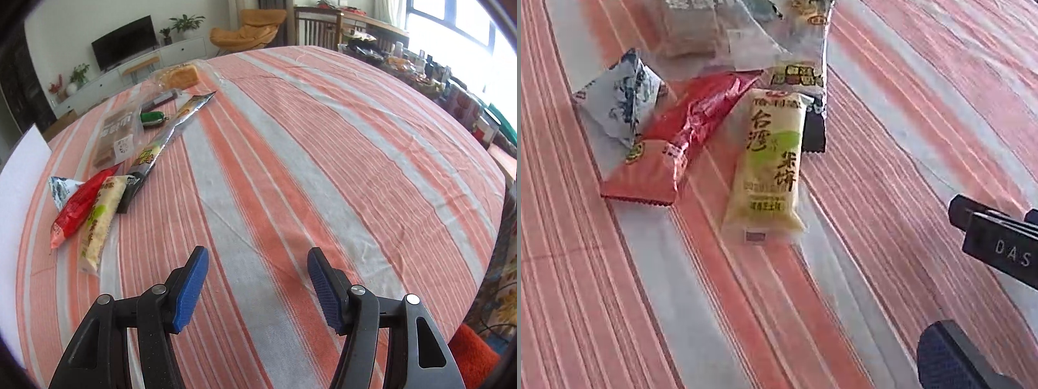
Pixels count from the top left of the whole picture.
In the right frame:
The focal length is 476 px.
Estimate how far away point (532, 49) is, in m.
0.315
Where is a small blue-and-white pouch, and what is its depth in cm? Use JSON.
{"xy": [621, 100], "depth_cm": 25.2}
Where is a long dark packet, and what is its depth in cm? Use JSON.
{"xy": [805, 58], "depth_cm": 32.5}
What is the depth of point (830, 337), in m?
0.209
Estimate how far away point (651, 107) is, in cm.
26.4
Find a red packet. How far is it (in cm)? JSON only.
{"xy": [682, 139], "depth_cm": 23.9}
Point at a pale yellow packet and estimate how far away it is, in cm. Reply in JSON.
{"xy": [768, 172], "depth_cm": 24.7}
